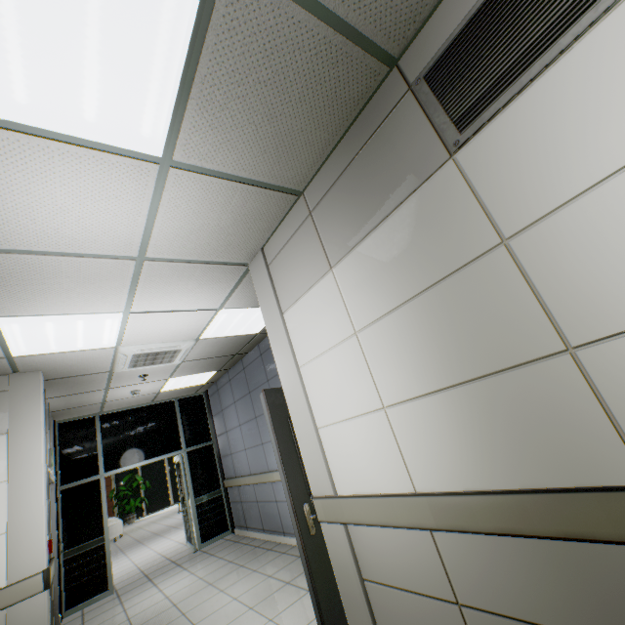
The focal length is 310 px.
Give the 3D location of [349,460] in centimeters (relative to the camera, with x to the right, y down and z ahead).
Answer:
(25, 103, 218)

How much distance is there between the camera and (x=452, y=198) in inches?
59.9

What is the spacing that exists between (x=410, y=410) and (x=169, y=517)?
15.4 meters

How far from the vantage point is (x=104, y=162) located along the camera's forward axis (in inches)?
67.6

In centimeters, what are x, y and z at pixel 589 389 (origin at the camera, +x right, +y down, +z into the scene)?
(102, 28, 115)

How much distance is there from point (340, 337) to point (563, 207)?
1.38 metres

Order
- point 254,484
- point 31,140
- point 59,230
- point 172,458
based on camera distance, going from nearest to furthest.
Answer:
point 31,140 < point 59,230 < point 254,484 < point 172,458

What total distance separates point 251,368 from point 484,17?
5577mm

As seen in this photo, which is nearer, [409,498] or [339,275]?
[409,498]

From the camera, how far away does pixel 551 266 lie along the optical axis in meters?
1.22

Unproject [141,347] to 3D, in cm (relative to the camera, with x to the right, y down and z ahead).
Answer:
(-227, 46, 414)

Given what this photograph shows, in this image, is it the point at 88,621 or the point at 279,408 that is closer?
the point at 279,408

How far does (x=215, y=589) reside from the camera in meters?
4.37

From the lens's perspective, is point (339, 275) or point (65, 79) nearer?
point (65, 79)

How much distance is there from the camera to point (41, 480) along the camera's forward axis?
138 inches

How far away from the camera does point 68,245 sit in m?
2.18

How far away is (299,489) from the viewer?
8.59 feet

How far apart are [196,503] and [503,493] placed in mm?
7462

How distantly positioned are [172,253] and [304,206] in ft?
3.83

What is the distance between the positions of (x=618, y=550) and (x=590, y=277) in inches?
38.2

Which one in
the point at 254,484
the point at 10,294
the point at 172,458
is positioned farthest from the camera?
the point at 172,458

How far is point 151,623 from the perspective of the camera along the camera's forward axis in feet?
13.1

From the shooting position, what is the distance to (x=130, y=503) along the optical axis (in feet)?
51.2
